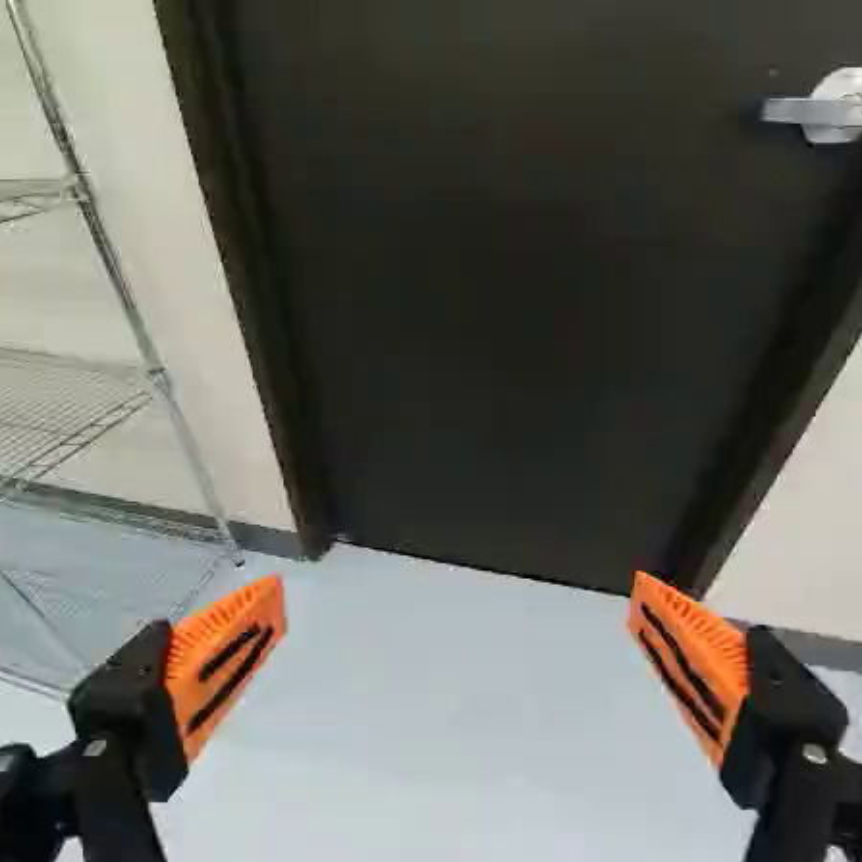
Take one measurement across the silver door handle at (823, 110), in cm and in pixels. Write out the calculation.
True span ≈ 7.3 cm
Edges: (815, 89), (837, 142)
Apparent span = √((837 - 815)² + (142 - 89)²) = 57 px
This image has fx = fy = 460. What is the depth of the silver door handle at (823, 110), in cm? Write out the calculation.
Depth = focal length · true span / apparent span = 460 · 7.3 / 57 = 58.9 cm
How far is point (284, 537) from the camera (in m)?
1.251
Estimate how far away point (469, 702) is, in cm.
96.9
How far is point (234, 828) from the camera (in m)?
0.791
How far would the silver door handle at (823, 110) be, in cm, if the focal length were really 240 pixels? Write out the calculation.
Depth = focal length · true span / apparent span = 240 · 7.3 / 57 = 30.7 cm
